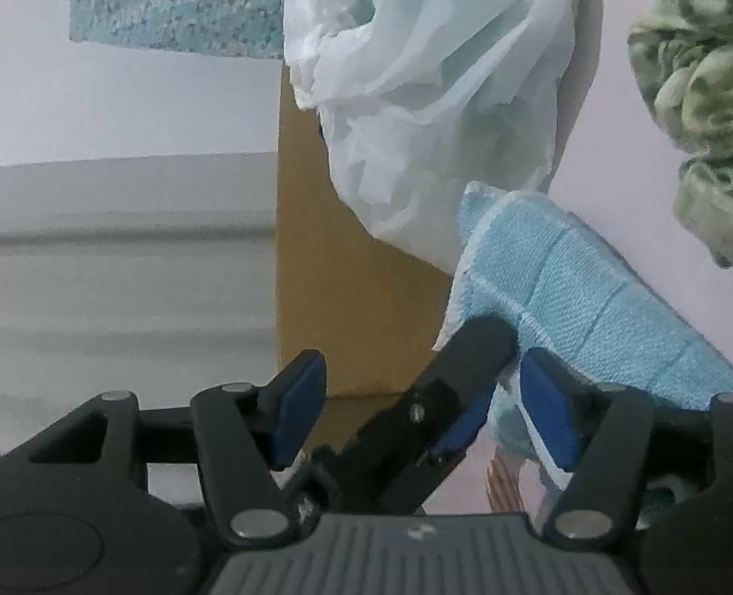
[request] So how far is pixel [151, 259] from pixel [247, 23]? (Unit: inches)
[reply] 43.7 in
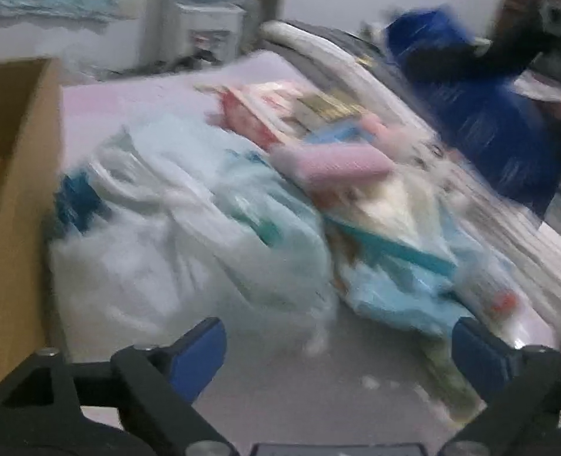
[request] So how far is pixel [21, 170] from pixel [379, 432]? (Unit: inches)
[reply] 11.5 in
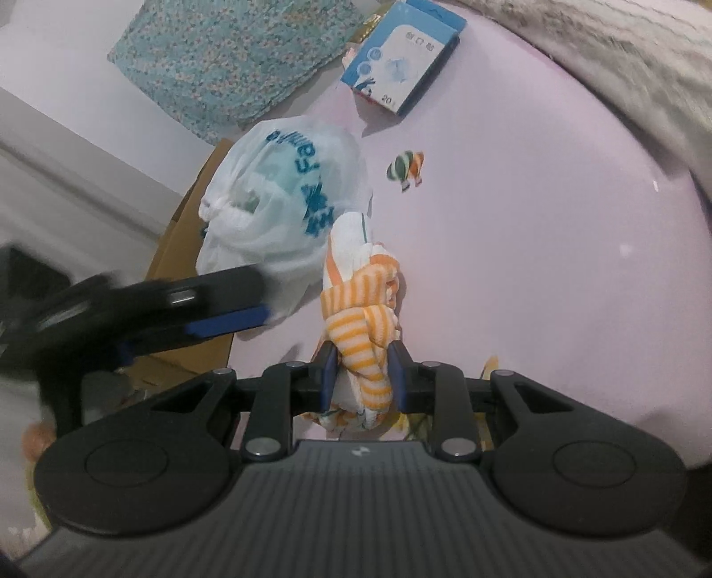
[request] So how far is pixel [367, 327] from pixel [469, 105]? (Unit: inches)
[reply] 8.4 in
